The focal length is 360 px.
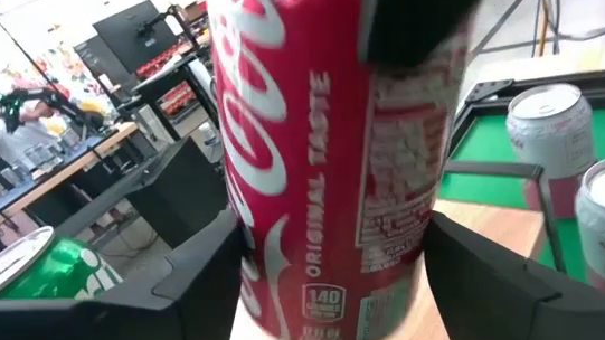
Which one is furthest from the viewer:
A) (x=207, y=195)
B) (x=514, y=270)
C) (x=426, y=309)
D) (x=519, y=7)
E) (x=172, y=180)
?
(x=519, y=7)

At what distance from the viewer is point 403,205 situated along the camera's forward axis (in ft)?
0.26

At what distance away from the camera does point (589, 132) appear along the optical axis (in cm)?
31.3

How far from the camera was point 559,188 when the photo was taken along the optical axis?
335 millimetres

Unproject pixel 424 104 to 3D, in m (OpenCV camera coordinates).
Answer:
(0.022, -0.012, 0.066)

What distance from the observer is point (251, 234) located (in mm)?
91

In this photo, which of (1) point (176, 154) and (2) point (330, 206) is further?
(1) point (176, 154)

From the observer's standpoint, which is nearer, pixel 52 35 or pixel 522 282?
pixel 522 282

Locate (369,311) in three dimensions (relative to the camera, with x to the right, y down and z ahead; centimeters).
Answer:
(1.7, 3.7, 9.5)

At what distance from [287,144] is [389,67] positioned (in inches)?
0.94

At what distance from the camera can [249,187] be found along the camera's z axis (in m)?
0.08

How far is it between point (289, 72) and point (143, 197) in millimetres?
2226

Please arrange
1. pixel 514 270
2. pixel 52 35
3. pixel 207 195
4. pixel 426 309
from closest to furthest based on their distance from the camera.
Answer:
pixel 514 270 < pixel 426 309 < pixel 207 195 < pixel 52 35

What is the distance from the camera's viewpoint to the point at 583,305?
0.185 feet

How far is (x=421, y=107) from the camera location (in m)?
0.07

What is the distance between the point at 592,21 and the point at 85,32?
4672 mm

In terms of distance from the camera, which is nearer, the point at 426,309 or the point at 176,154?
the point at 426,309

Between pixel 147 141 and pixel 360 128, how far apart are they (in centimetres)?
280.6

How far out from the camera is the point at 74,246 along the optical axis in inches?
7.12

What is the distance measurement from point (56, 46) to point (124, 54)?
1826mm

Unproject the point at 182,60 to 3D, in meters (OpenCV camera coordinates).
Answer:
(-0.983, -0.896, 2.947)

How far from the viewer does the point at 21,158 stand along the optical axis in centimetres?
251.8

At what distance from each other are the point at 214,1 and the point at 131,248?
9.629 feet
